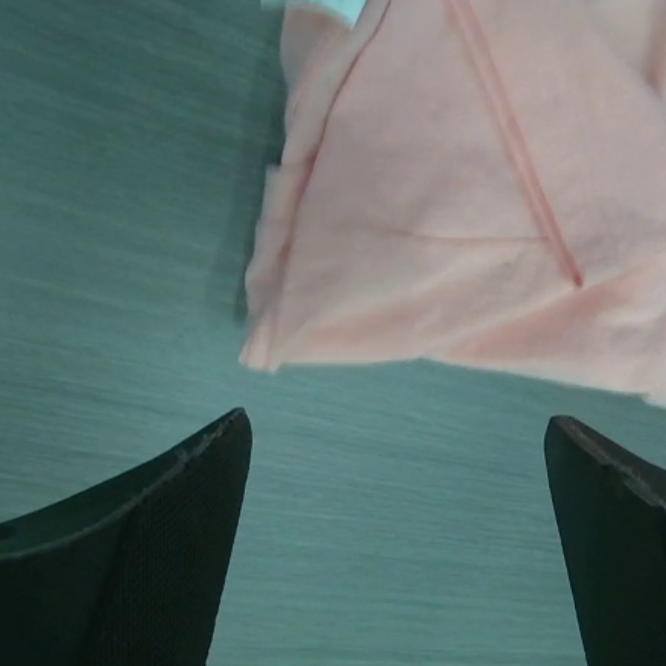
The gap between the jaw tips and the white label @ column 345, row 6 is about 0.142 m.
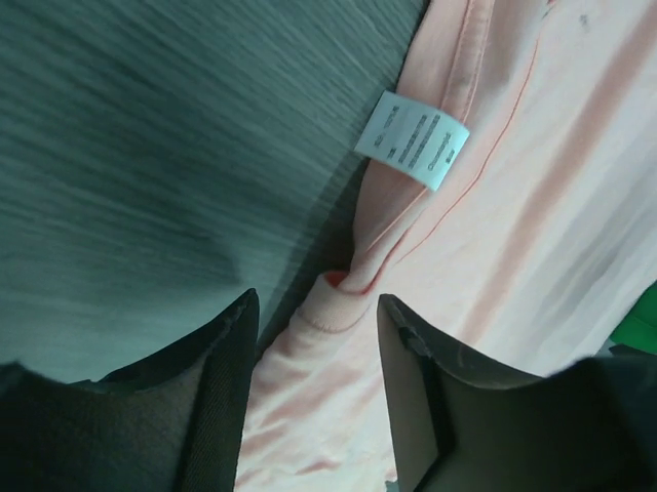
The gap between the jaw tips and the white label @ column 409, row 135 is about 0.067 m.
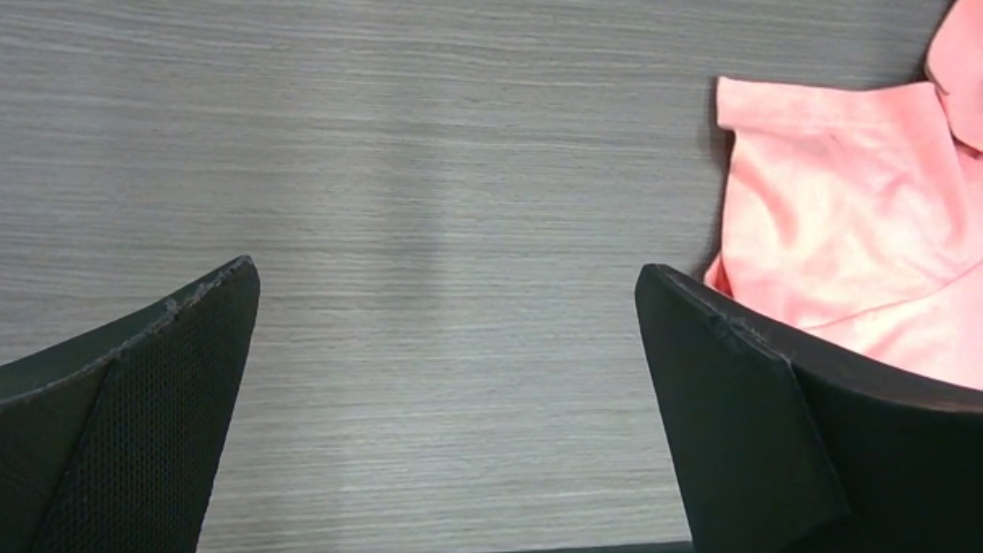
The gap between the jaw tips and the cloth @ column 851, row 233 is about 0.327 m.
